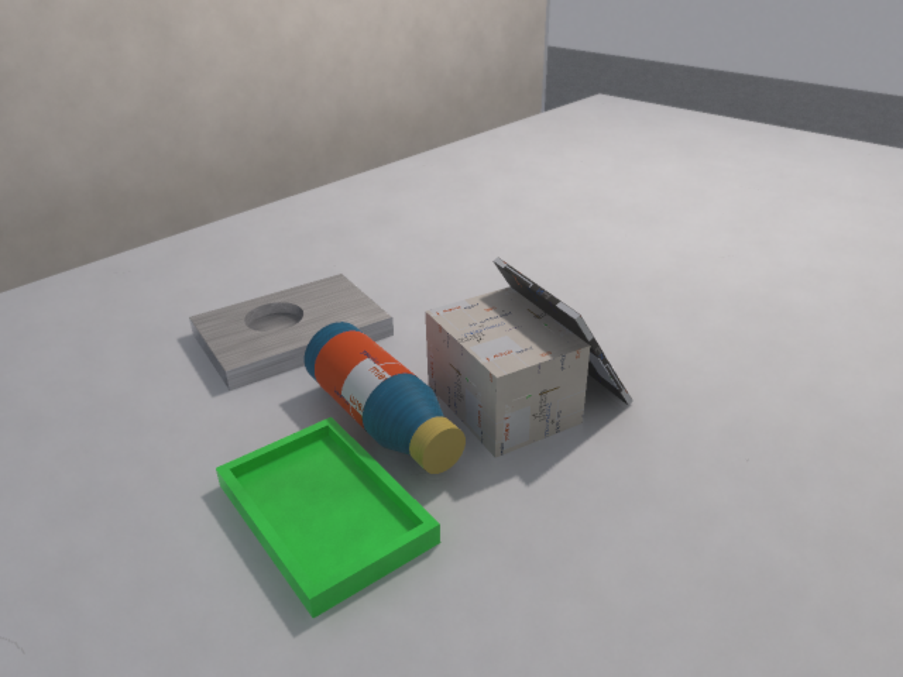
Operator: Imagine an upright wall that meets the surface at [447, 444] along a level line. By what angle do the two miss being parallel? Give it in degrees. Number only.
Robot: 0
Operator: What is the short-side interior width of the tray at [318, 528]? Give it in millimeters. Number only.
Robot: 63
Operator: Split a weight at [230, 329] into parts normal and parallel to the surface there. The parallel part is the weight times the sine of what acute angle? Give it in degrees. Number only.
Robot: 0
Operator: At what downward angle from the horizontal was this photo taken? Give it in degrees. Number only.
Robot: 32
